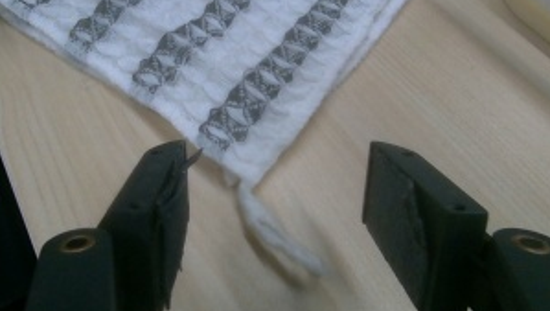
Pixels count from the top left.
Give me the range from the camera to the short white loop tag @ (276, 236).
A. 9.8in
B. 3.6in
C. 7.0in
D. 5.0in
D.
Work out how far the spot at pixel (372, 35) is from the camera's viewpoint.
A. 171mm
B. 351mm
A.
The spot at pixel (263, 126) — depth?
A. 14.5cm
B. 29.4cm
A.
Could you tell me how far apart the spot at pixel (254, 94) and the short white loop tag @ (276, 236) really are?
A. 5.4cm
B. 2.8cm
A.
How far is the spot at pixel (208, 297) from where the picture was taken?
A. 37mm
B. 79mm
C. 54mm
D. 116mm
D.
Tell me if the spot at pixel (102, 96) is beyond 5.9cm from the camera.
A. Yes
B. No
A.
